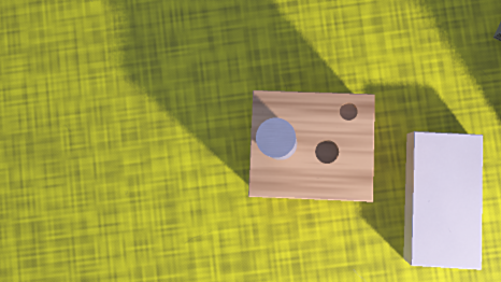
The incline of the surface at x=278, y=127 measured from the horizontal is 0°.
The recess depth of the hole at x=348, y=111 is 0.6 cm.
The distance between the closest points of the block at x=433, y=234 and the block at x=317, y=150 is 3.1 cm.
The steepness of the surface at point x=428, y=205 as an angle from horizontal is 0°.
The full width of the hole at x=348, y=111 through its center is 1.1 cm.
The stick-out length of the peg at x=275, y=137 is 5.8 cm.
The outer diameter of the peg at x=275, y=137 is 2.1 cm.
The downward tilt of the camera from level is 84°.
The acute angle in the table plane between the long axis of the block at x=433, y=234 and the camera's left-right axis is 87°.
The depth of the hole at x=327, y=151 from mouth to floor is 1.5 cm.
